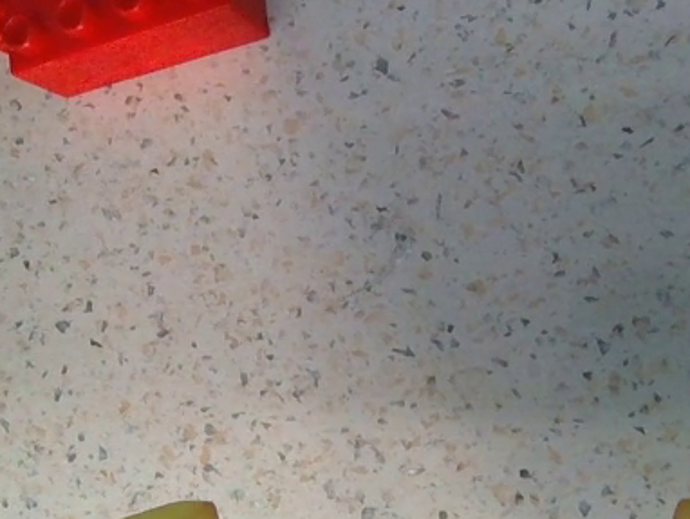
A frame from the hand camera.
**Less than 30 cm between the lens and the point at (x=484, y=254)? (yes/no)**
Yes.

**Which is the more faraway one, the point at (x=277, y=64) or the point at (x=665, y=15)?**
point at (x=277, y=64)

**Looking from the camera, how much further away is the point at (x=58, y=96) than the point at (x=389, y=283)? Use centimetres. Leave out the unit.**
4.2

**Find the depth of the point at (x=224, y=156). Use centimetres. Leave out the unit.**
18.6

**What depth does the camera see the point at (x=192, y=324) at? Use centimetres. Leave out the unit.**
18.5

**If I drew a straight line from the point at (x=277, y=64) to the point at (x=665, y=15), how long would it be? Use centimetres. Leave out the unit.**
9.3

